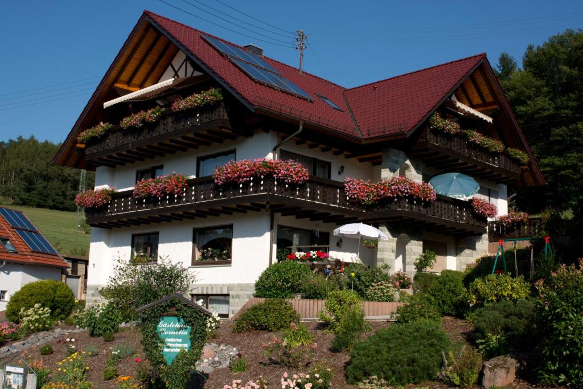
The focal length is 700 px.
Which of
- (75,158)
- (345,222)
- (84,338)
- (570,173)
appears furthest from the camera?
(570,173)

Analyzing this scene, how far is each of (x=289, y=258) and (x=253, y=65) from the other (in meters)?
8.71

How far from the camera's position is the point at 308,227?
26938 millimetres

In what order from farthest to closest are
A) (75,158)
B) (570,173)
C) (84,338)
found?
(570,173)
(75,158)
(84,338)

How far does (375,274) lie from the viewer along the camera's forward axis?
2373 cm

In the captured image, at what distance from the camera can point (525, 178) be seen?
1375 inches

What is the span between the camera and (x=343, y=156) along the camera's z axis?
2869cm

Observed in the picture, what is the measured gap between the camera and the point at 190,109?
86.2 ft

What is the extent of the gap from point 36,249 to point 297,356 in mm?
21990

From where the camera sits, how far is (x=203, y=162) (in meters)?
28.5

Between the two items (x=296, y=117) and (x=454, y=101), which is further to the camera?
(x=454, y=101)

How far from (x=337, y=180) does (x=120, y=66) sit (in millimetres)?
10693

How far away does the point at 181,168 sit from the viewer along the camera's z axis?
29.2 m

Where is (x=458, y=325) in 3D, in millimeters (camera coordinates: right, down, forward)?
(4452, 3489, 18641)

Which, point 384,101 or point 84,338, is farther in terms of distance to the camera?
point 384,101

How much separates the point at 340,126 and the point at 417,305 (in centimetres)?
1007

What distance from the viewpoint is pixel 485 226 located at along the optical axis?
98.6 ft

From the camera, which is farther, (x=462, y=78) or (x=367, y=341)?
(x=462, y=78)

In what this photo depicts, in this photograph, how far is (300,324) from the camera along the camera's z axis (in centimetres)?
1844

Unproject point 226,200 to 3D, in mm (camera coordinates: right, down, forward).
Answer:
(-2296, 223, 24859)

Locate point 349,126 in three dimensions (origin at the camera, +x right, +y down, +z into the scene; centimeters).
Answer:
(229, -270, 2769)

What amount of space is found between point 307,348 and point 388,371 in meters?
3.08

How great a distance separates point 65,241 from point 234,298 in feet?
140
